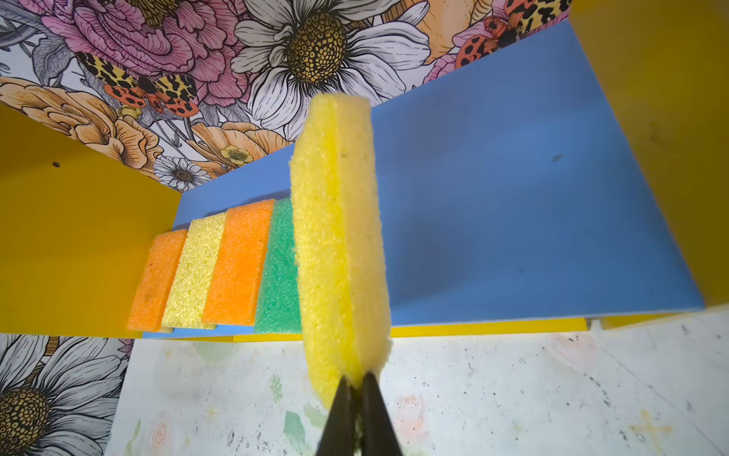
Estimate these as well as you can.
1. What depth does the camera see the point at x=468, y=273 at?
~6.6 inches.
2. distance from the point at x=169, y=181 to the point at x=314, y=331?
~28.7 inches.
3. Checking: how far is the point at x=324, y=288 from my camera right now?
~3.5 inches.
